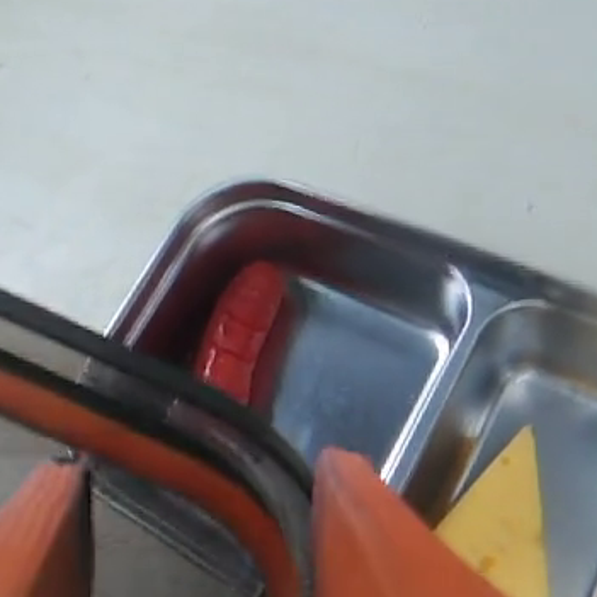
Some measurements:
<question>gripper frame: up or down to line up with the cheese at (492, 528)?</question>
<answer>Down.</answer>
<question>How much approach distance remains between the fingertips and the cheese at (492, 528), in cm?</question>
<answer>15.0 cm.</answer>
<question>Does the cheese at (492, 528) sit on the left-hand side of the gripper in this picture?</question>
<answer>Nope.</answer>
